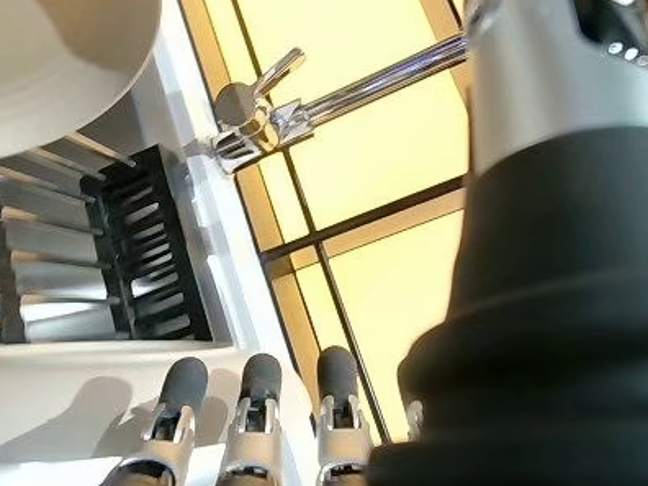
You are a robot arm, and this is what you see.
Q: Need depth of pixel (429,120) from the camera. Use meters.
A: 0.555 meters
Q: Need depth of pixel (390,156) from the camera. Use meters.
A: 0.552 meters
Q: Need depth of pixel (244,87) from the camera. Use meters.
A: 0.431 meters
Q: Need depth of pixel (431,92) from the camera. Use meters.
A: 0.556 meters
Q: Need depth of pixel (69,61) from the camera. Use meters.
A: 0.269 meters
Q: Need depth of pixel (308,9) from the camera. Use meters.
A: 0.634 meters
